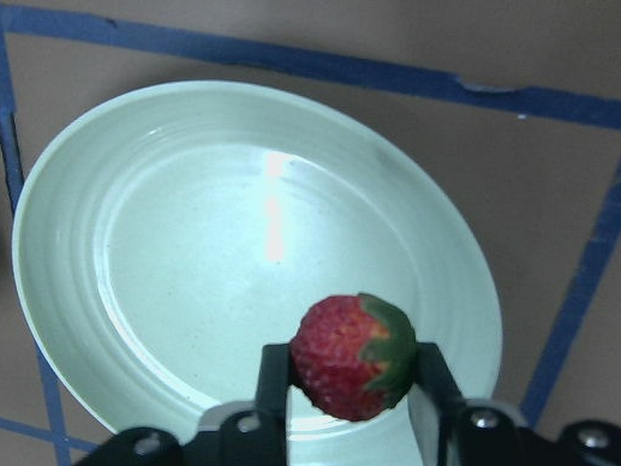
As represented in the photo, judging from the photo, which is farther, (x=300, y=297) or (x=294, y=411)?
(x=294, y=411)

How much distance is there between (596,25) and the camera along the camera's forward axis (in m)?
0.17

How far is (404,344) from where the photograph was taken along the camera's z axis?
0.14 m

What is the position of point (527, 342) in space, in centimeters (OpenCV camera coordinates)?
(9.0, 4.5, 23.2)

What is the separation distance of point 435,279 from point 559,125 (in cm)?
6.9

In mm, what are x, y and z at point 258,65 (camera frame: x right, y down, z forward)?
(-18, -59, 199)

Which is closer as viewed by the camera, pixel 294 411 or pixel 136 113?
pixel 136 113

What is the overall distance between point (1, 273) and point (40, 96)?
0.326ft

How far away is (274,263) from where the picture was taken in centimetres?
23.3

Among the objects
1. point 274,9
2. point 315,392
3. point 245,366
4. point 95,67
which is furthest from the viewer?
point 245,366

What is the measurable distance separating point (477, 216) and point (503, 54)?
0.192 ft

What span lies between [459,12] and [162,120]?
0.11 metres

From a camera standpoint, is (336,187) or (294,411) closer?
(336,187)

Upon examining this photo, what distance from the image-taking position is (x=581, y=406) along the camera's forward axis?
0.24m

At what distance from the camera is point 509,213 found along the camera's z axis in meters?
0.21

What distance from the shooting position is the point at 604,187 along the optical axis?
19.5 cm

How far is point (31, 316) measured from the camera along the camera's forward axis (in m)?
0.24

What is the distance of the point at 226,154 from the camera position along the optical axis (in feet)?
0.69

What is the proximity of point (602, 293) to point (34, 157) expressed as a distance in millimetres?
236

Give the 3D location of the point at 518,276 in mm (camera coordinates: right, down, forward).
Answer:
(81, 17, 218)

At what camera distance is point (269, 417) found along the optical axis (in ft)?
0.37

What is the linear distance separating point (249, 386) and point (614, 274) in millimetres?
164

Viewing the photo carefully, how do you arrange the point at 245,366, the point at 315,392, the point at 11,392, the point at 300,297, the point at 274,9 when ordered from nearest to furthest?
1. the point at 315,392
2. the point at 274,9
3. the point at 300,297
4. the point at 245,366
5. the point at 11,392
